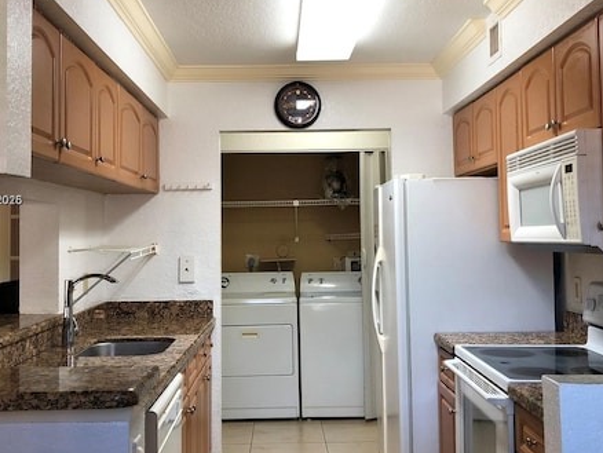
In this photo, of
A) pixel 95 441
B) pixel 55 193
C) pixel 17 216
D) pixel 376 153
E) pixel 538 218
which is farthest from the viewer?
pixel 376 153

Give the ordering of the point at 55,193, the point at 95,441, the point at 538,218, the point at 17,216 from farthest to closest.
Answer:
the point at 17,216, the point at 55,193, the point at 538,218, the point at 95,441

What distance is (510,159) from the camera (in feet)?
7.59

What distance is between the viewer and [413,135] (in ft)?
10.5

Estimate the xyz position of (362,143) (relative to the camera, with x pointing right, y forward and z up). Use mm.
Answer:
(440, 3908, 597)

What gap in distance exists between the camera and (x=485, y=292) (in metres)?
2.59

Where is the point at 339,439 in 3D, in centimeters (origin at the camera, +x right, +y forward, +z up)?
(25, 365, -140)

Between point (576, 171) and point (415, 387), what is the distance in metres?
1.31

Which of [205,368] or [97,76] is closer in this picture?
[97,76]

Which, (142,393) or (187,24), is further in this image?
(187,24)

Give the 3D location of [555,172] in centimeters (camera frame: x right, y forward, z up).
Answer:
(85, 184, 18)

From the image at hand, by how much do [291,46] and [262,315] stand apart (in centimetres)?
205

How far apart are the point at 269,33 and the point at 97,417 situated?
190 cm

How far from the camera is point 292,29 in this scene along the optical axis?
252 centimetres

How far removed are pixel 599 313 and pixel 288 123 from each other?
1.82 meters

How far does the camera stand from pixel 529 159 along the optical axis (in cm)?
212

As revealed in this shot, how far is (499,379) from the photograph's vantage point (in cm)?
184

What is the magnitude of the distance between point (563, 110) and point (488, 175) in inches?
42.9

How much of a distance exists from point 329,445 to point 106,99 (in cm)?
254

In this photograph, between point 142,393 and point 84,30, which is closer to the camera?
point 142,393

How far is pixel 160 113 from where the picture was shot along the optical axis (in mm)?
3028

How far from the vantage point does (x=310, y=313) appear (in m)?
4.07

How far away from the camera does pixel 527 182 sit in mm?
2125
